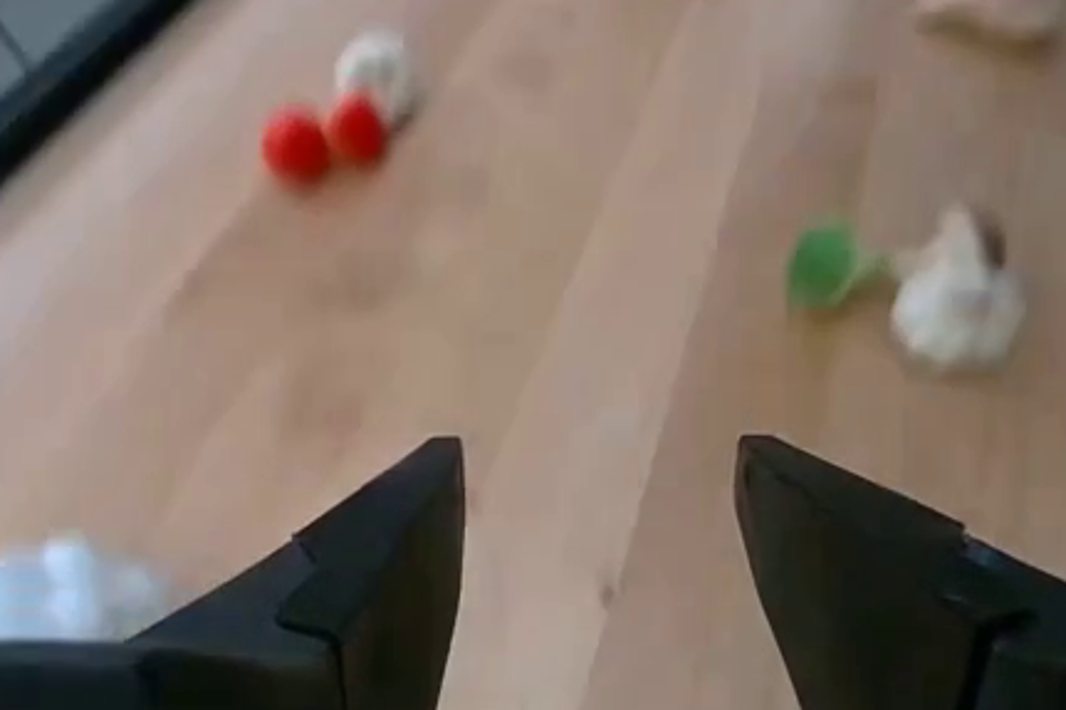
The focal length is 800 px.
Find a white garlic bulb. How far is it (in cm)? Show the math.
Pixel: (374, 70)
Edges: (344, 49), (418, 95)
Size in pixels = sqrt((418 - 344)^2 + (95 - 49)^2) = 87 px
True size ≈ 3.7 cm
Depth = focal length * true size / size in pixels = 800 * 3.7 / 87 = 34.0 cm
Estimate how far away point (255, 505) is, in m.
0.25
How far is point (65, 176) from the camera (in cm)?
35.0
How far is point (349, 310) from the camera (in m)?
0.29
